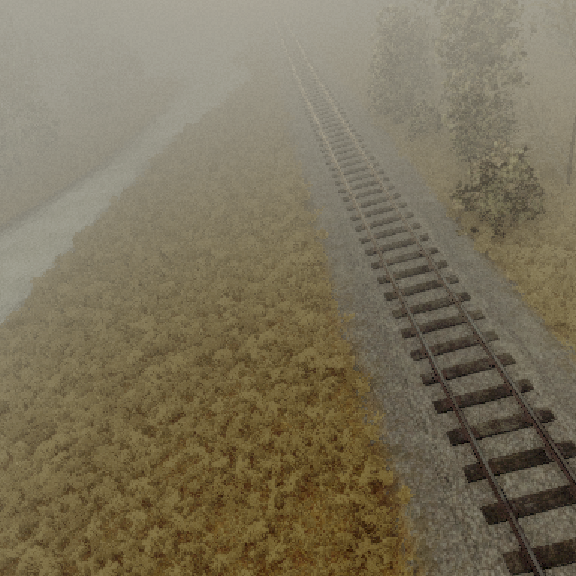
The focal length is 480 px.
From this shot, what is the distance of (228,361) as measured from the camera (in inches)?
637

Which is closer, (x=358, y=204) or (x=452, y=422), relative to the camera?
(x=452, y=422)

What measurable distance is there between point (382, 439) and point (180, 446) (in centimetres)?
607

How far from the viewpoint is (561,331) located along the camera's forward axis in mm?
13760

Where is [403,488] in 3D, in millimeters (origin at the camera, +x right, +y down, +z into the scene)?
(2636, 4572, 10597)

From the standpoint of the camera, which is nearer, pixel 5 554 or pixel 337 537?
pixel 337 537

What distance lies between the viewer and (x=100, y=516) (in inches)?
501

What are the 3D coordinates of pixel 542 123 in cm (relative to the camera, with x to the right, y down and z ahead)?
(1023, -656, 1923)

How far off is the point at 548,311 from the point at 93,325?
17.0m

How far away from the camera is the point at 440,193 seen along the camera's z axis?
2095 centimetres

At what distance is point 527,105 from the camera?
61.4 feet

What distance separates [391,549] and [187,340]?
33.8ft

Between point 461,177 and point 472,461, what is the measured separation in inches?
612

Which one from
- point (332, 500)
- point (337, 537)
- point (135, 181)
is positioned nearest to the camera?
point (337, 537)

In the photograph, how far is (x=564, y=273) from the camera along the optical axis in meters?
15.6

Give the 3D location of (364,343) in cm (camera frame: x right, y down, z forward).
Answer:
(244, 177, 1502)

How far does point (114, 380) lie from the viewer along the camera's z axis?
55.2 feet

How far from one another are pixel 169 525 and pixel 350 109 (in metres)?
29.3

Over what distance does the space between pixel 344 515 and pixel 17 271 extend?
24.5m

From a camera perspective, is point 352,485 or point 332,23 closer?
point 352,485

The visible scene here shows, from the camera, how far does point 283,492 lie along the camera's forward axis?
1178 cm

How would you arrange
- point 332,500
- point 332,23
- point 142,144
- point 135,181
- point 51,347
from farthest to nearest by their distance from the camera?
point 332,23
point 142,144
point 135,181
point 51,347
point 332,500

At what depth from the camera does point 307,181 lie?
2619cm
